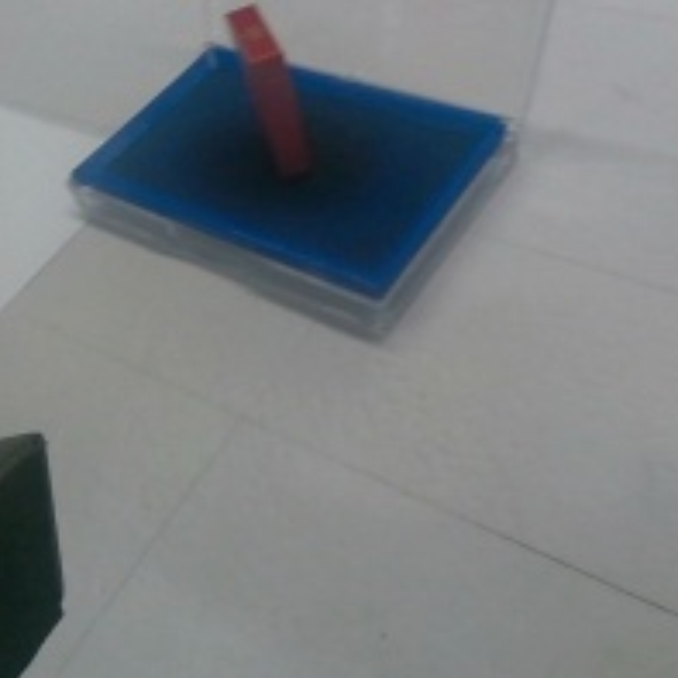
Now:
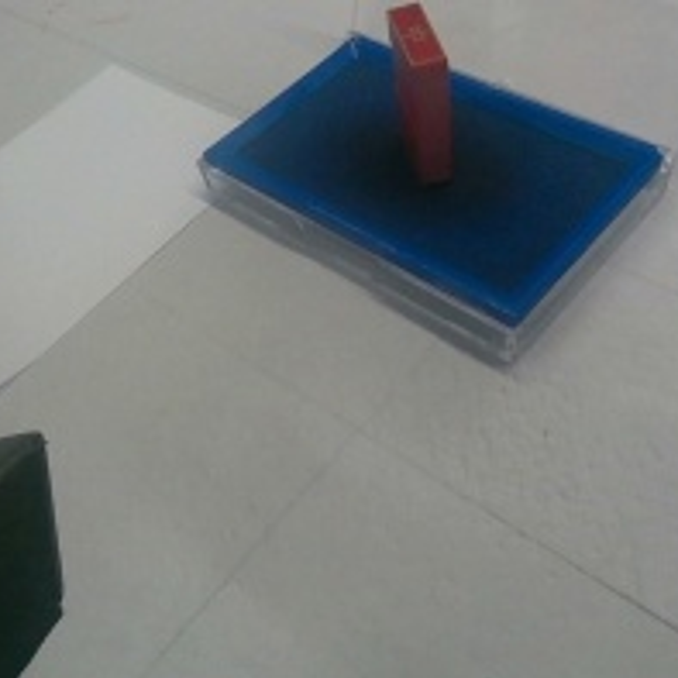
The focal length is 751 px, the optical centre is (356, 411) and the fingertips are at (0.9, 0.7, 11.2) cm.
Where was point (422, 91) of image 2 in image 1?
[267, 87]
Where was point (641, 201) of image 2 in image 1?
[492, 169]
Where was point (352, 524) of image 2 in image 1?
[244, 507]
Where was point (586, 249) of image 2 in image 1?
[441, 220]
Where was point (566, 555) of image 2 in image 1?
[449, 507]
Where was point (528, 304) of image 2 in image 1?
[392, 278]
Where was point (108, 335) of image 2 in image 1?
out of view
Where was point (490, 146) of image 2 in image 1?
[345, 134]
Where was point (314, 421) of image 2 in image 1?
[201, 415]
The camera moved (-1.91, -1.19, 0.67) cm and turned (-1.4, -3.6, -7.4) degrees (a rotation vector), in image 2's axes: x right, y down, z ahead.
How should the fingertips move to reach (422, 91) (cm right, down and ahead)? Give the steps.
Same point in image 1: (267, 87)
Lens distortion: small
Without the rotation = (267, 87) rotated by (1.4, 3.6, 7.4) degrees = (358, 60)
Shift in x = 358 - 422 = -64 px
Pixels from centre = 358 - 356 = 2 px
Depth = (focal length × move right - pixels from centre × move ahead) / shift = (751 × (-1.91) - 2 × 0.67) / (-64) = (-1434.41 - 1.34) / (-64) = -1435.75 / (-64) = 22.4 cm
Right of the camera = (x - centre x) × depth / focal length = (422 - 356) × 22.4 / 751 = 2.0 cm
Down from the camera = (y - centre y) × depth / focal length = (91 - 411) × 22.4 / 751 = -9.5 cm
From the fingertips = (right, down, depth) - fingertips = (2.0, -9.5, 22.4) - (0.9, 0.7, 11.2) = (1.1, -10.2, 11.2) cm
If I closed now, would that point be between the fingertips? no
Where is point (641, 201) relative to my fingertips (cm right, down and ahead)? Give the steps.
Same point in image 1: (492, 169)
Lens distortion: small
Without the rotation = (492, 169) rotated by (1.4, 3.6, 7.4) degrees = (575, 168)
Shift in x = 575 - 641 = -66 px
Pixels from centre = 575 - 356 = 219 px
Depth = (focal length × move right - pixels from centre × move ahead) / shift = (751 × (-1.91) - 219 × 0.67) / (-66) = (-1434.41 - 146.73) / (-66) = -1581.14 / (-66) = 24.0 cm
Right of the camera = (x - centre x) × depth / focal length = (641 - 356) × 24.0 / 751 = 9.1 cm
Down from the camera = (y - centre y) × depth / focal length = (201 - 411) × 24.0 / 751 = -6.7 cm
From the fingertips = (right, down, depth) - fingertips = (9.1, -6.7, 24.0) - (0.9, 0.7, 11.2) = (8.2, -7.4, 12.8) cm
If I closed now, would that point be between the fingertips? no
